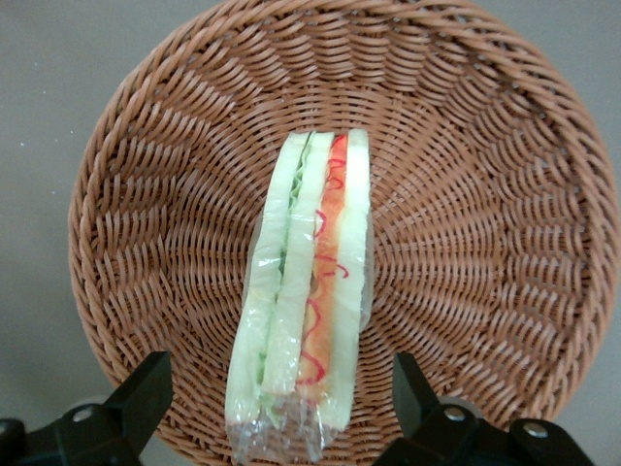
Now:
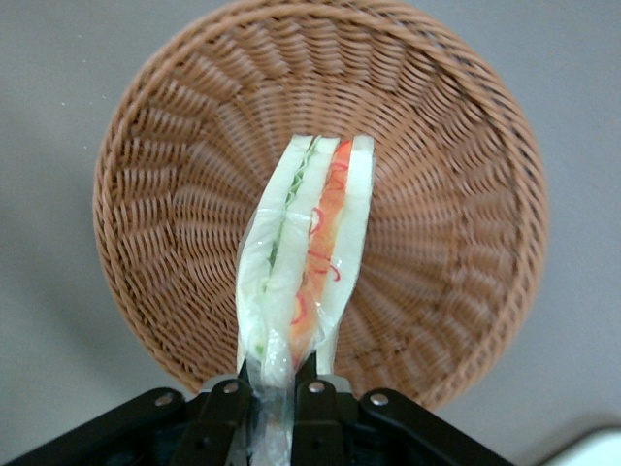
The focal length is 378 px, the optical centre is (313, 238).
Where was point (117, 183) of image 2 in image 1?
[98, 230]
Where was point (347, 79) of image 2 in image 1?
[358, 83]
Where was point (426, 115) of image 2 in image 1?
[453, 114]
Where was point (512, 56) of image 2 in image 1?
[538, 41]
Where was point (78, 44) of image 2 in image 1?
[34, 73]
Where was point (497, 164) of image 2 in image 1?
[549, 160]
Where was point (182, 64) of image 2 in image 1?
[166, 81]
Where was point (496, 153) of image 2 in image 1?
[547, 148]
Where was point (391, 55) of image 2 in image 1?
[413, 49]
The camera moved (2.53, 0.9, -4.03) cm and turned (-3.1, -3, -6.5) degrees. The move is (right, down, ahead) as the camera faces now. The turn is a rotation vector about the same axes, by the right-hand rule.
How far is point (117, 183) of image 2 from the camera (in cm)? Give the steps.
In image 1: (98, 230)
Lens distortion: small
Without the rotation = (98, 230) rotated by (3.1, 3, 6.5) degrees = (126, 187)
Parallax in x = 126 − 117 = 9 px, too small to triangulate
Depth by eye ≈ 25.6 cm
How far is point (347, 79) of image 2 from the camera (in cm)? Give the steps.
In image 1: (358, 83)
Lens distortion: small
Without the rotation = (358, 83) rotated by (3.1, 3, 6.5) degrees = (399, 65)
Parallax in x = 399 − 347 = 52 px
Pixels from centre = 399 − 313 = 86 px
Depth = (focal length × move right − pixels from centre × move ahead) ÷ parallax = (378 × 2.53 − 86 × (-4.03)) ÷ 52 = (956.34 − (-346.58)) ÷ 52 = 1302.92 ÷ 52 = 25.1 cm
